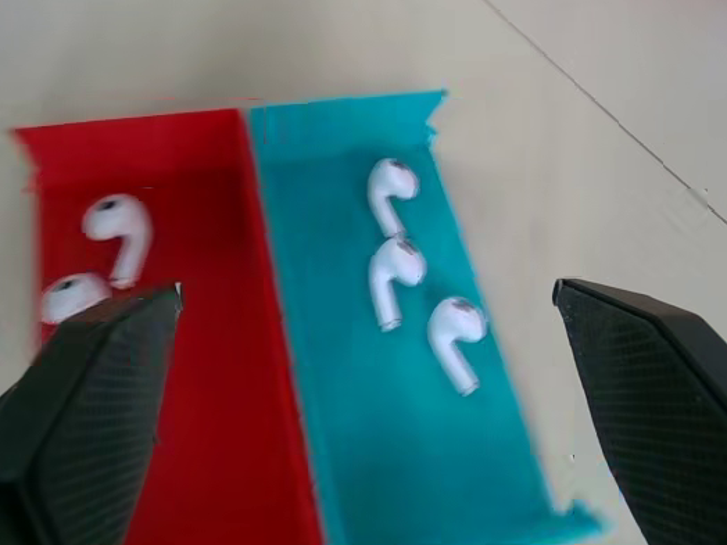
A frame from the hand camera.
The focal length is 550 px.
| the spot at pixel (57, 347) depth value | 7 cm |
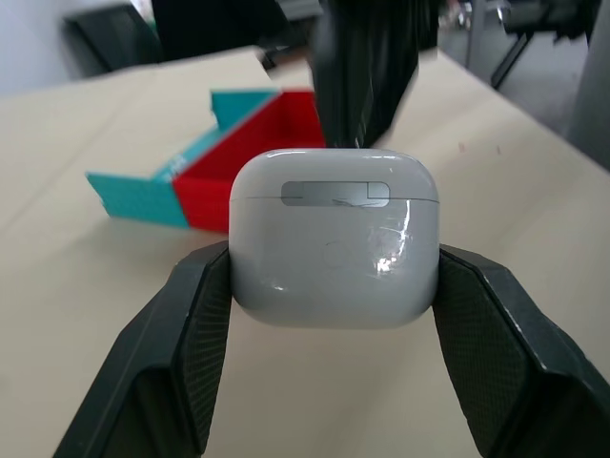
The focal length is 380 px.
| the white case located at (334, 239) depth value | 9 cm |
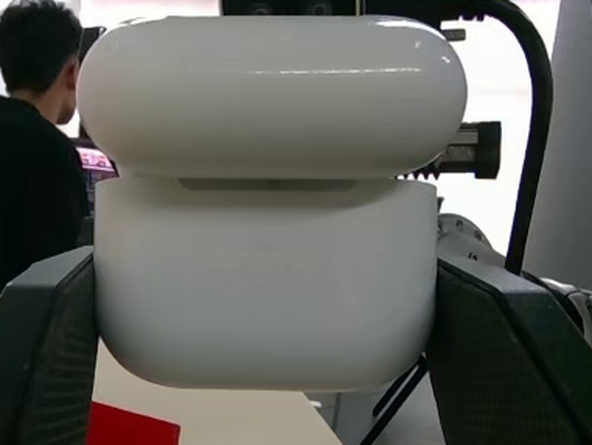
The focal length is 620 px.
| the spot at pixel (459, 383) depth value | 8 cm |
